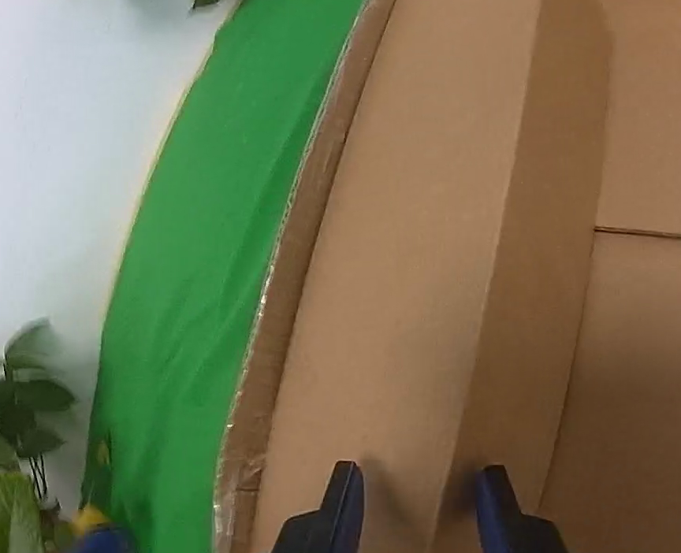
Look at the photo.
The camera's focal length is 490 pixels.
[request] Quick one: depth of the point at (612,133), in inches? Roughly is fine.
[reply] 7 in
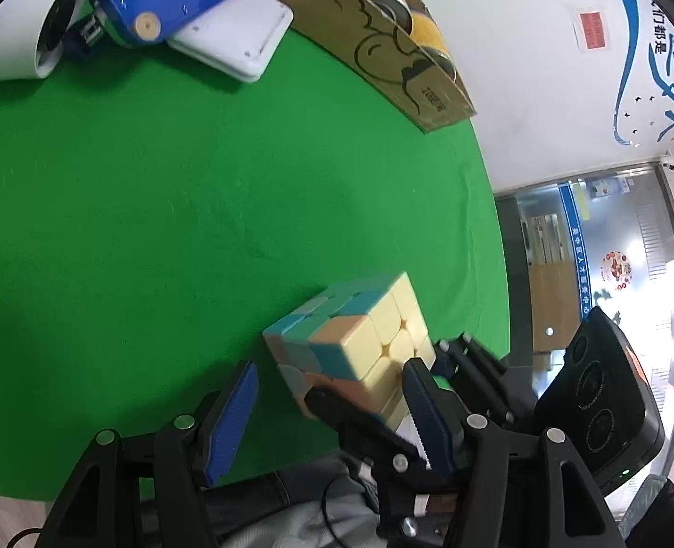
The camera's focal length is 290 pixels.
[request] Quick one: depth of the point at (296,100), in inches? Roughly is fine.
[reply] 7 in
